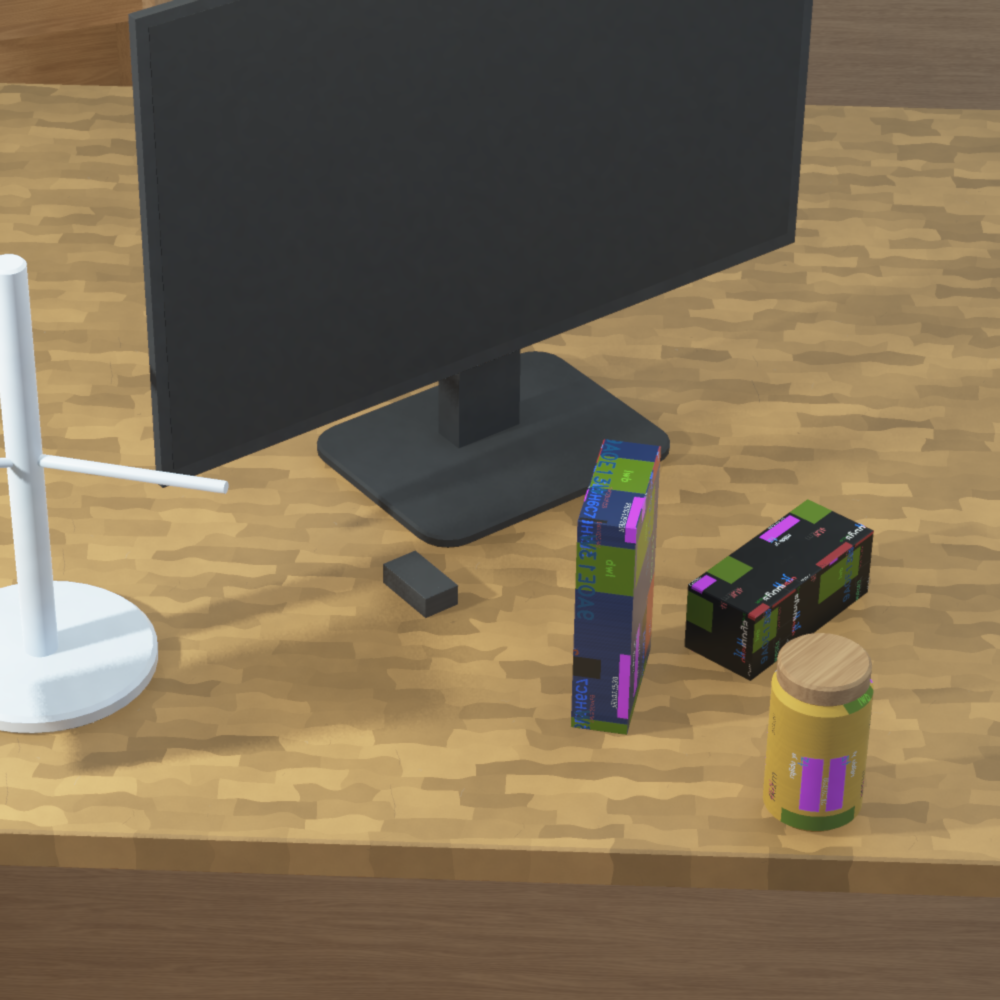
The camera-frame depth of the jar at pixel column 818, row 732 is 1.9 meters.
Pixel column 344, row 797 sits 2.0 meters from the camera.
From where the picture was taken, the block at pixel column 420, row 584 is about 2.1 meters away.
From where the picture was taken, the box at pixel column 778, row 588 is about 2.1 meters away.
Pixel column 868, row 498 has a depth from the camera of 2.3 meters.
